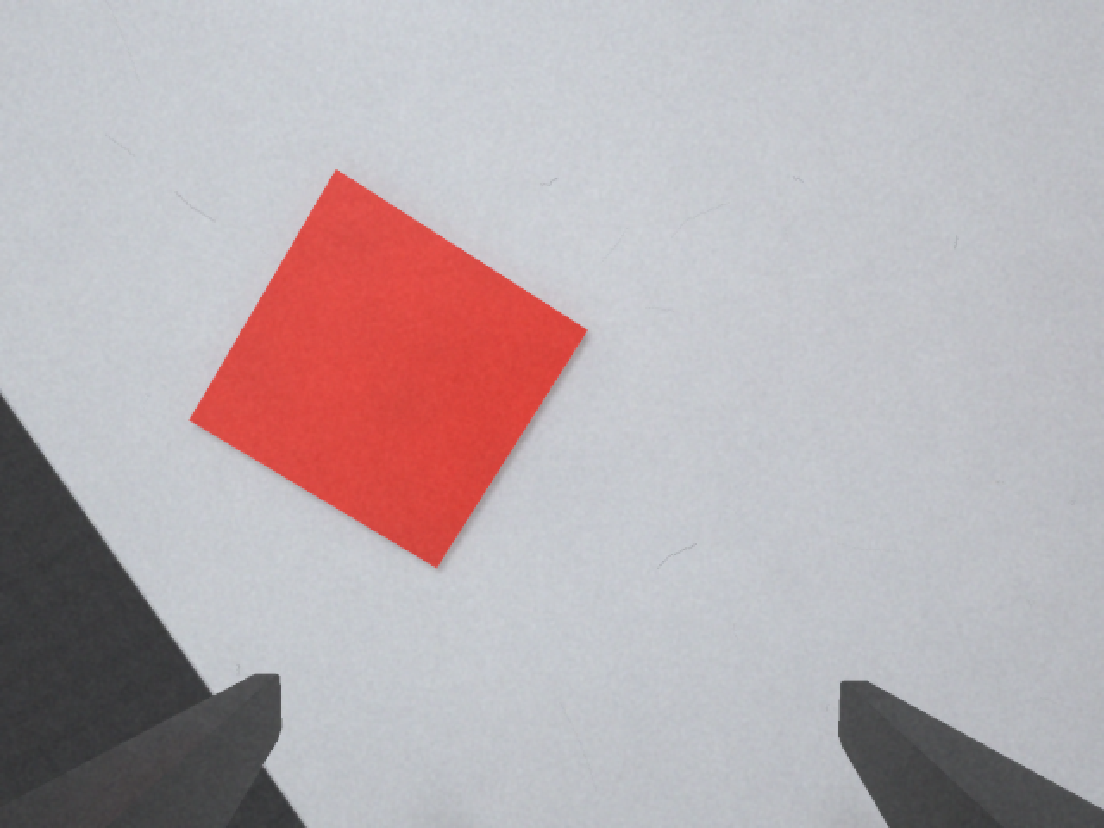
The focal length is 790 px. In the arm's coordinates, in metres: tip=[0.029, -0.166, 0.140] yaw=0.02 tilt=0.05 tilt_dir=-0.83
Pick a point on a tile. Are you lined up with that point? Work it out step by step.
Tile: pixel (387, 370)
Spot straight below the gripper: (551, 575)
Offset right in the picture ≈ -0.043 m
Offset up in the picture ≈ 0.056 m
Picture right, in the arm's axes = (cos(yaw), sin(yaw)) = (cos(0.02), sin(0.02)) = (1.000, 0.020)
Picture up, in the arm's axes = (-sin(yaw), cos(yaw)) = (-0.020, 1.000)
Move = offset right × picture right + offset up × picture up = -0.043 × (1.000, 0.020) + 0.056 × (-0.020, 1.000) = (-0.044, 0.055) m
Target = tip + move = (0.029, -0.166) + (-0.044, 0.055) = (-0.015, -0.111) m
Distance to move = √((-0.044)² + 0.055²) = 0.070 m
Lined up (within 0.02 m)? 0.070 ≥ 0.02, so no
